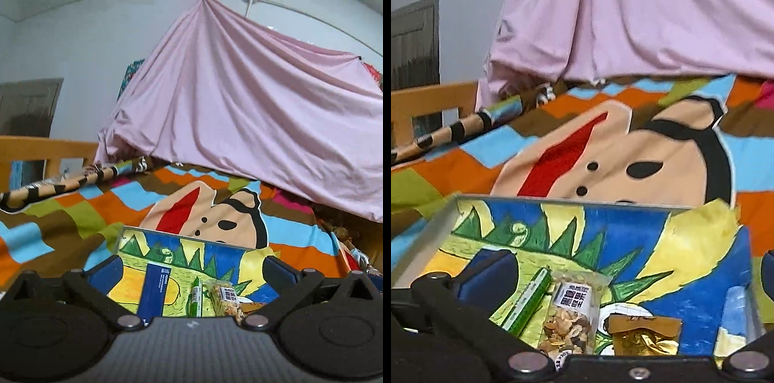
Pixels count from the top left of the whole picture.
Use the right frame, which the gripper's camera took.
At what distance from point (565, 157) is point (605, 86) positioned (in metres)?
0.21

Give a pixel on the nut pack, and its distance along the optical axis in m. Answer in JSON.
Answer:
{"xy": [570, 314], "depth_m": 0.303}

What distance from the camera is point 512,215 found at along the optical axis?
460 millimetres

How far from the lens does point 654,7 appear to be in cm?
68.5

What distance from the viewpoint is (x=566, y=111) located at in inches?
24.68

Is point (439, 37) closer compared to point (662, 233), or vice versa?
point (662, 233)

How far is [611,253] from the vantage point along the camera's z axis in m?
0.41

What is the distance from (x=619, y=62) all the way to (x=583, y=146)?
0.972 feet

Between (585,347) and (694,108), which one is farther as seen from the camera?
(694,108)

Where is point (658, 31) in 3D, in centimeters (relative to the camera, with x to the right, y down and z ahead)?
(13.9, -30.4, 66.2)

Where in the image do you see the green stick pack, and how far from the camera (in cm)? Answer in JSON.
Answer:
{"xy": [529, 301], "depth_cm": 34.1}

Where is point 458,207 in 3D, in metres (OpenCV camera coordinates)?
(-0.163, 0.023, 0.476)

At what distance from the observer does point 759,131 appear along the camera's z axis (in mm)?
455

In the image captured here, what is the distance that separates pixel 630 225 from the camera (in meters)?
0.43

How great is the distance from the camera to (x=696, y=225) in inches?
15.81

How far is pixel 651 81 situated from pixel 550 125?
186 mm

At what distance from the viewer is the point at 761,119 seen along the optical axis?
1.531ft

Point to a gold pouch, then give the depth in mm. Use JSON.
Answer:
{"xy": [646, 334], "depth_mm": 296}

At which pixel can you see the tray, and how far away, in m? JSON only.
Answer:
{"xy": [418, 244], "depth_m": 0.405}

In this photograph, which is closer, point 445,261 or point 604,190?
point 445,261

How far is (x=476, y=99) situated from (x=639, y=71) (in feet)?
1.31
